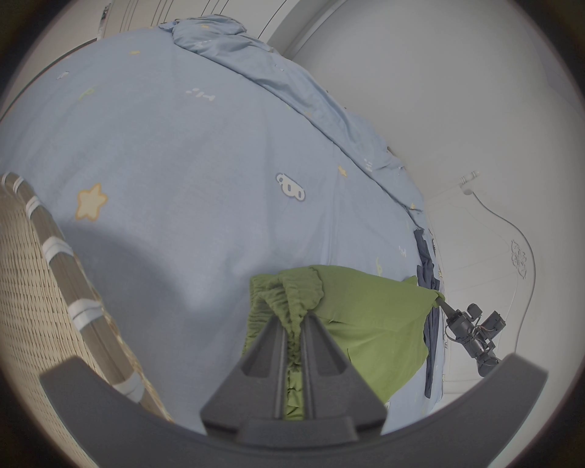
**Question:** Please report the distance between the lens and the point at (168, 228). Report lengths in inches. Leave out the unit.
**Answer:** 4.5

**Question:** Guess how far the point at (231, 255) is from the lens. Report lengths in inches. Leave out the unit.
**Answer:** 5.5

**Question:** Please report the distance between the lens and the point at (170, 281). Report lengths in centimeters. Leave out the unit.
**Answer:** 10.3

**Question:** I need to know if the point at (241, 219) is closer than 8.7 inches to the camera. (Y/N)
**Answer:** Y.

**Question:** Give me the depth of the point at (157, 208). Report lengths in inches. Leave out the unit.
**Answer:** 4.4

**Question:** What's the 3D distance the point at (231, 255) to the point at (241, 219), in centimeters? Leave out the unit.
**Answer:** 4.0

